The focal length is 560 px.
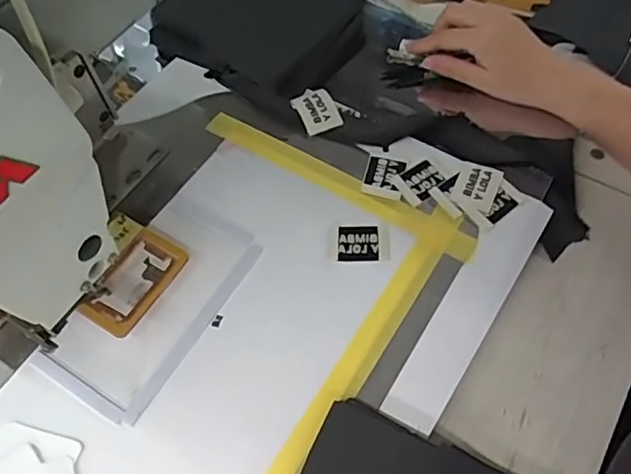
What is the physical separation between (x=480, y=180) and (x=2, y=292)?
0.37 meters

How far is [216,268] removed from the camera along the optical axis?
1.484ft

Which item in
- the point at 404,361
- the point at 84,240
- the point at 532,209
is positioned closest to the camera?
the point at 84,240

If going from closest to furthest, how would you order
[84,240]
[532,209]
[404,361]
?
[84,240] < [404,361] < [532,209]

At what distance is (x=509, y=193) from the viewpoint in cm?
47.7

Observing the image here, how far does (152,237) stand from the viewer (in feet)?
1.44

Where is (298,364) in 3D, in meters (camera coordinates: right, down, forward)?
(-0.012, 0.094, 0.412)

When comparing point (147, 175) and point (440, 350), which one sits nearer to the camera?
point (440, 350)

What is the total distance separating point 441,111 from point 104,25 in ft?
1.57

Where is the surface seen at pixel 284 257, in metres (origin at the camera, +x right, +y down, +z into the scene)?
(-0.025, 0.017, 0.451)

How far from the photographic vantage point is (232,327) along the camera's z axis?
424 mm

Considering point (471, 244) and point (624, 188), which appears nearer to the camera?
point (471, 244)

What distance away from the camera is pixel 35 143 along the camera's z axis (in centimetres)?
26.0

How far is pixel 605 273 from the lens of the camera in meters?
0.46

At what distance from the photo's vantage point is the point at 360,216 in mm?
467

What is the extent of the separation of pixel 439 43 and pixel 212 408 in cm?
37.9

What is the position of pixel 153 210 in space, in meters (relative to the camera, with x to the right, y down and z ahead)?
(-0.139, -0.023, 0.480)

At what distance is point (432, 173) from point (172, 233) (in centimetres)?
22.9

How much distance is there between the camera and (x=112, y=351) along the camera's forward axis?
41.5cm

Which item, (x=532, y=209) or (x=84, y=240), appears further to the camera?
(x=532, y=209)

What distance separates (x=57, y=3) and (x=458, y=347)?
699mm

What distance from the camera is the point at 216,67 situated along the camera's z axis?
54.9 centimetres

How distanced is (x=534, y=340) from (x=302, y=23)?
0.42 meters
